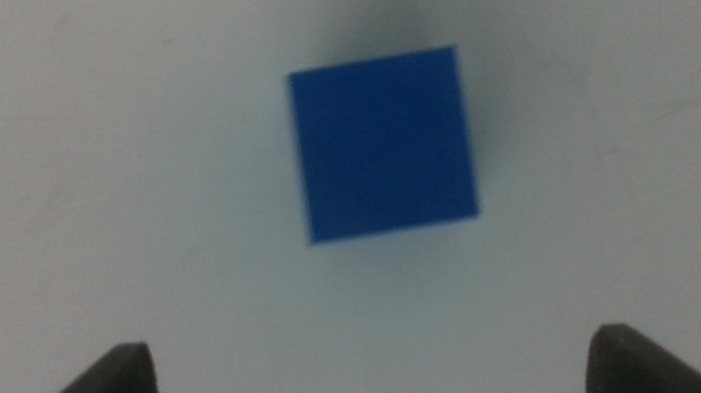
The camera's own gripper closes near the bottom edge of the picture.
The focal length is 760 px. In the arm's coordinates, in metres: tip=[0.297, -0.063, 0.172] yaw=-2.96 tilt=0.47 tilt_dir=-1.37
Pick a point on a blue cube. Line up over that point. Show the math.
Blue cube: pixel (377, 107)
Where the gripper would land: (377, 319)
Error right in the picture ~ 0.002 m
Error up in the picture ~ 0.061 m
Picture right, in the arm's axes = (cos(yaw), sin(yaw)) = (cos(-2.96), sin(-2.96)) = (-0.984, -0.181)
Picture up, in the arm's axes = (-sin(yaw), cos(yaw)) = (0.181, -0.984)
Move = error right * picture right + error up * picture up = 0.002 * (-0.984, -0.181) + 0.061 * (0.181, -0.984) = (0.009, -0.060) m
New position = tip + move = (0.297, -0.063) + (0.009, -0.060) = (0.306, -0.123) m
Length of the move = sqrt(0.009**2 + (-0.060)**2) = 0.061 m
Lined up to begin with (within 0.02 m)? 0.061 >= 0.02, so no
